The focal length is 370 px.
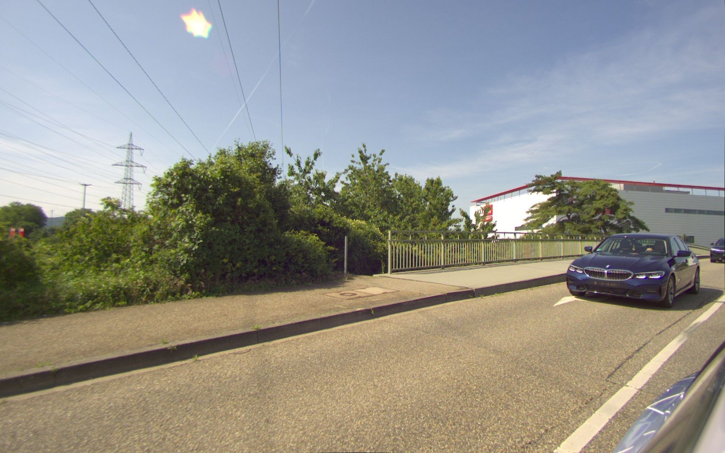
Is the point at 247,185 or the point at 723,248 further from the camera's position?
the point at 723,248

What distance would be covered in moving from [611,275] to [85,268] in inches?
414

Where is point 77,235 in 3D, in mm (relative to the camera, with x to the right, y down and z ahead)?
(-5579, 255, 7472)

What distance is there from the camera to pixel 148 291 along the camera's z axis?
661 centimetres

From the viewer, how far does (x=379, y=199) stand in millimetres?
20618

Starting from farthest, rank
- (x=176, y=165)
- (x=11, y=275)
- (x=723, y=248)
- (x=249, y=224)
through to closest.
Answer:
(x=723, y=248), (x=249, y=224), (x=176, y=165), (x=11, y=275)

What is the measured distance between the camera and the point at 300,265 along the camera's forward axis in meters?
8.79

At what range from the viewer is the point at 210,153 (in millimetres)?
11463

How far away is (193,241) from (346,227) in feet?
16.9

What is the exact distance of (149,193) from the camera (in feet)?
25.4

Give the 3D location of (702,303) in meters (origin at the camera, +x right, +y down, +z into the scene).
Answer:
(7.02, 1.59, 7.64)

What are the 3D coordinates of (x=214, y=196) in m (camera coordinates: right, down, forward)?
(-2.96, -0.52, 7.76)

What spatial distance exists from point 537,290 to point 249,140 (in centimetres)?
877

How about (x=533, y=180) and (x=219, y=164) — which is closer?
(x=219, y=164)

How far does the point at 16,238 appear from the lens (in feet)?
20.3

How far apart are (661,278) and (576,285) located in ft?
4.77

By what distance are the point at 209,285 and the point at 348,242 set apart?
4.96 metres

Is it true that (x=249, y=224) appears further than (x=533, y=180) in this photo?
No

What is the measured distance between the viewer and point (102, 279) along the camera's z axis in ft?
22.8

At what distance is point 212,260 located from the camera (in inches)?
290

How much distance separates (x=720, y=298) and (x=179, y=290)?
37.5ft

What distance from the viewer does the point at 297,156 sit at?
15.0 m

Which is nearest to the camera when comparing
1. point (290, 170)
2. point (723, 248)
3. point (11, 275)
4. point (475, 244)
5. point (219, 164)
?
point (11, 275)
